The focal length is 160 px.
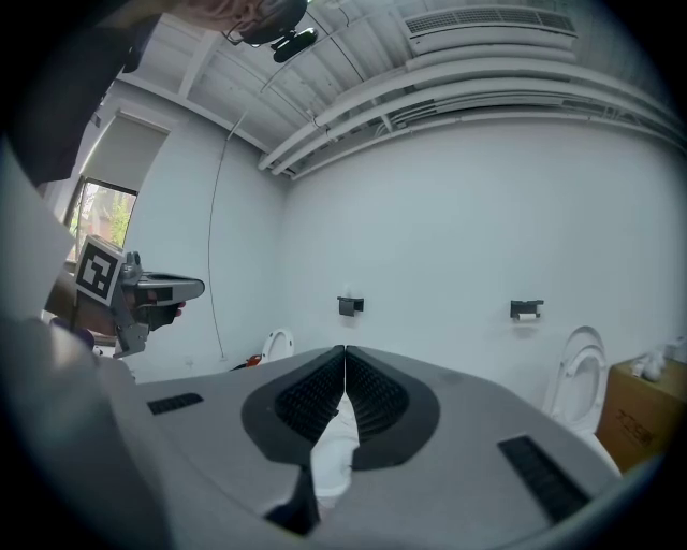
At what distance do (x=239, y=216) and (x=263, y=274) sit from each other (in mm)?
739

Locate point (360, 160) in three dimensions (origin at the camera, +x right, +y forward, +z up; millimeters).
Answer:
(155, 1526, 1136)

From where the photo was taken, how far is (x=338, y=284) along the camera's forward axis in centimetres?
140.7

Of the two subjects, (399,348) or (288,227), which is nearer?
(399,348)

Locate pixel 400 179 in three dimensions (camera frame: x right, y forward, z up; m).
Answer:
(0.468, 1.230, 0.744)

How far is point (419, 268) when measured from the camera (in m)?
1.052

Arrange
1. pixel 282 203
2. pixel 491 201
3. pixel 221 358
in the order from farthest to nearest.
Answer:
pixel 282 203
pixel 221 358
pixel 491 201

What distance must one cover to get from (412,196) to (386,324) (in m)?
0.999

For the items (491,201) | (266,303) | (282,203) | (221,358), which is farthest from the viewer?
(282,203)

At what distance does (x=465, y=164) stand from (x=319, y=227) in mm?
1439

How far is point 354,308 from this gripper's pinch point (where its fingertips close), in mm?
1189

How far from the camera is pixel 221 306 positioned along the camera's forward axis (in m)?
1.397

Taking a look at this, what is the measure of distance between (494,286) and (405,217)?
0.772 meters

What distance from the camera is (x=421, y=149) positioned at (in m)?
1.156

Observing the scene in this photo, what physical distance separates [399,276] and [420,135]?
52.16 inches

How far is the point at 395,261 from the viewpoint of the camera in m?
1.155

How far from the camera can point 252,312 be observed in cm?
166.7

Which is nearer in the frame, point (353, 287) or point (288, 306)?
point (353, 287)

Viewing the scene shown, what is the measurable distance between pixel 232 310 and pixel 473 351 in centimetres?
210.5

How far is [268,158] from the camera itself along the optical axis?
161.9cm

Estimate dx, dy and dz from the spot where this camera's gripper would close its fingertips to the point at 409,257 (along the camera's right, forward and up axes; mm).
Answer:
(461, 996, 129)

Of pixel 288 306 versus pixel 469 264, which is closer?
pixel 469 264

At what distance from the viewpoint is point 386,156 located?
134.4 centimetres

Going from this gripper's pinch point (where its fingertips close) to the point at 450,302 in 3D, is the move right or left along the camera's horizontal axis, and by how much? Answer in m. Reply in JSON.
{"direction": "right", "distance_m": 0.665}

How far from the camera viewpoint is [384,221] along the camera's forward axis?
125.5 cm

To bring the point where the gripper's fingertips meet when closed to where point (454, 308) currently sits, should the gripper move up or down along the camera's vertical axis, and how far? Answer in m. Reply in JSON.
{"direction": "down", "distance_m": 0.201}

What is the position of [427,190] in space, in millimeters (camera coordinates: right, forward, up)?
(627, 1089, 590)
